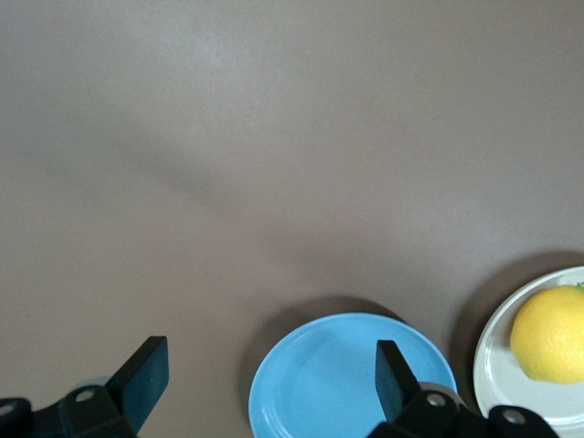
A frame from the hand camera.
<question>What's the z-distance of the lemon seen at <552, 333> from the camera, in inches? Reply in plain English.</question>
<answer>In camera coordinates, the lemon seen at <552, 333> has a depth of 11.1 inches.</answer>
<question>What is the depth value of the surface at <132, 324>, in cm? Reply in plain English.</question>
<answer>Seen from the camera, the surface at <132, 324> lies at a depth of 35.0 centimetres.</answer>
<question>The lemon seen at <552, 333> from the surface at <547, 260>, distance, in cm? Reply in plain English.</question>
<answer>Straight-line distance, the lemon seen at <552, 333> to the surface at <547, 260>: 8.1 centimetres.</answer>
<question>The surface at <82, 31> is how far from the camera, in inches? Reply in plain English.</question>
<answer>Looking through the camera, the surface at <82, 31> is about 11.8 inches away.</answer>
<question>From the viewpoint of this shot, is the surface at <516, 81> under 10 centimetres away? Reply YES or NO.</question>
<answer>NO.</answer>
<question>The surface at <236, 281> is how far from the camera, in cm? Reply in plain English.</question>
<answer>In camera coordinates, the surface at <236, 281> has a depth of 34.0 centimetres.</answer>
